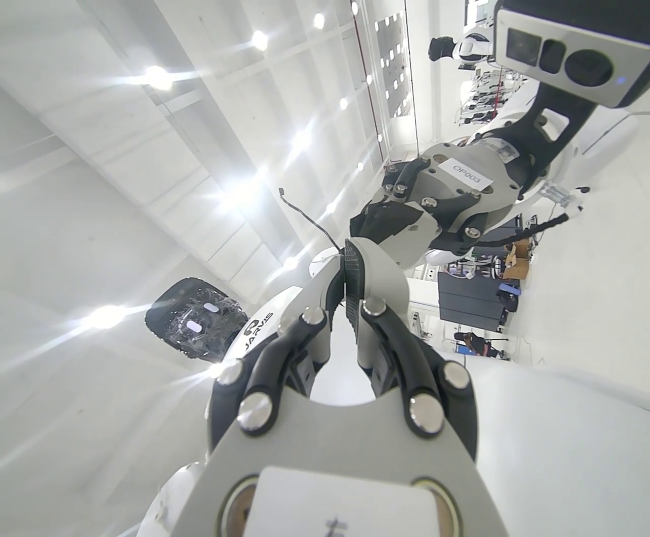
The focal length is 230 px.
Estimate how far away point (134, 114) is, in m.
3.317
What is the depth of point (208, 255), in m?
4.516
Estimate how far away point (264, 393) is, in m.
0.062
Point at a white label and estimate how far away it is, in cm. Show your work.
Pixel: (292, 502)
Opposite edges: (253, 501), (434, 501)
Size in the image = 434 - 253 = 181 px
Actual size ~ 3.7 cm
Depth = focal length * actual size / size in the image = 230 * 3.7 / 181 = 4.7 cm
